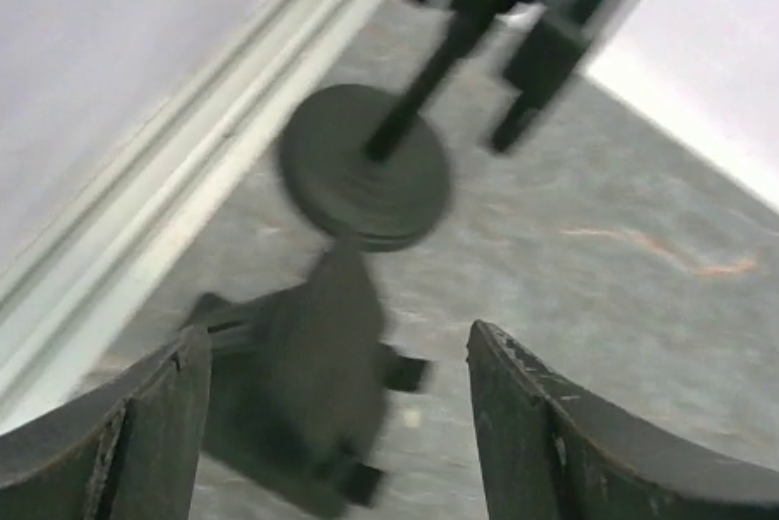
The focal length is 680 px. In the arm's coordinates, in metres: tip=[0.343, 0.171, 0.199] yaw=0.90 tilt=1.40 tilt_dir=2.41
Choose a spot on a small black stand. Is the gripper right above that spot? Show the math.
Small black stand: at (306, 374)
Where the gripper would land: (210, 489)
Gap right in the image ≈ 0.012 m
Gap up in the image ≈ 0.019 m
Image right, in the arm's axes = (cos(yaw), sin(yaw)) = (cos(0.90), sin(0.90)) = (0.622, 0.783)
Image up, in the arm's axes = (-sin(yaw), cos(yaw)) = (-0.783, 0.622)
Move = gap right · image right + gap up · image up = 0.012 · (0.622, 0.783) + 0.019 · (-0.783, 0.622) = (-0.007, 0.021) m
New position = tip + move = (0.343, 0.171) + (-0.007, 0.021) = (0.336, 0.192) m
Length of the move = √((-0.007)² + 0.021²) = 0.022 m
Lined up (within 0.02 m)? 0.022 ≥ 0.02, so no
